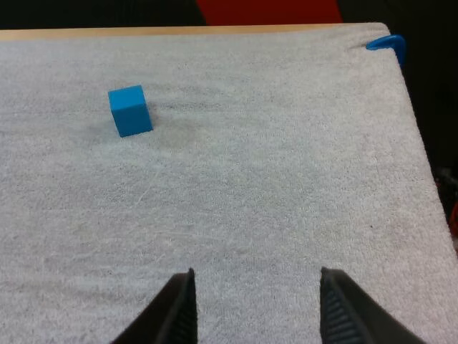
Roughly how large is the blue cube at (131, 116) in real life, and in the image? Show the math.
True span ≈ 5.5 cm
Edges: (123, 88), (136, 133)
Apparent span = √((136 - 123)² + (133 - 88)²) = 47 px
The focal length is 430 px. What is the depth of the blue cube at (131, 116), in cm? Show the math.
Distance from the camera = focal length × true span / apparent span = 430 × 5.5 / 47 = 50.3 cm
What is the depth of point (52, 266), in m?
0.395
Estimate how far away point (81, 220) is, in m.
0.431
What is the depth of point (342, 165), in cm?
45.9
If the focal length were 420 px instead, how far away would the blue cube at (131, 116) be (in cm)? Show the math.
Distance from the camera = focal length × true span / apparent span = 420 × 5.5 / 47 = 49.1 cm
